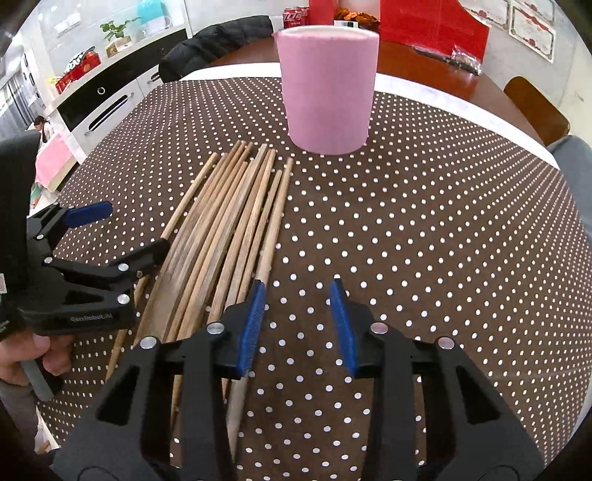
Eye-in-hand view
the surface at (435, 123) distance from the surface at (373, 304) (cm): 24
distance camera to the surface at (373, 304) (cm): 13
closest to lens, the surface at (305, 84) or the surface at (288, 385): surface at (288, 385)
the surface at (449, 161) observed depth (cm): 19
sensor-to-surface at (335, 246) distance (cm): 15
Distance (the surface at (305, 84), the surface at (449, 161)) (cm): 16
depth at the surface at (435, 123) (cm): 23
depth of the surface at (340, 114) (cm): 17
